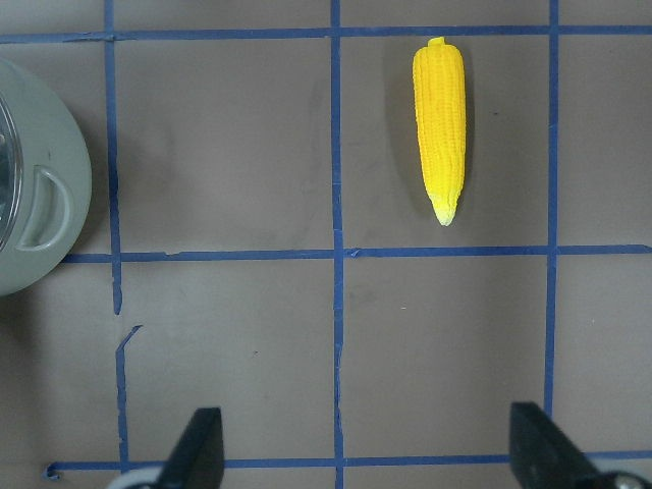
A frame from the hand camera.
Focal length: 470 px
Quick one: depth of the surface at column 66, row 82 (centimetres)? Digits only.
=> 50.7
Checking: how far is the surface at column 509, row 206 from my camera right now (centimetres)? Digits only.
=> 52.3
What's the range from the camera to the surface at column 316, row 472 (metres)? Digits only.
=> 0.541
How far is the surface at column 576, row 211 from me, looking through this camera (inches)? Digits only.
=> 20.6
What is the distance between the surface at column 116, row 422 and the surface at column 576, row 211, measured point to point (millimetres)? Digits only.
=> 566
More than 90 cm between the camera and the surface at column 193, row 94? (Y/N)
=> N
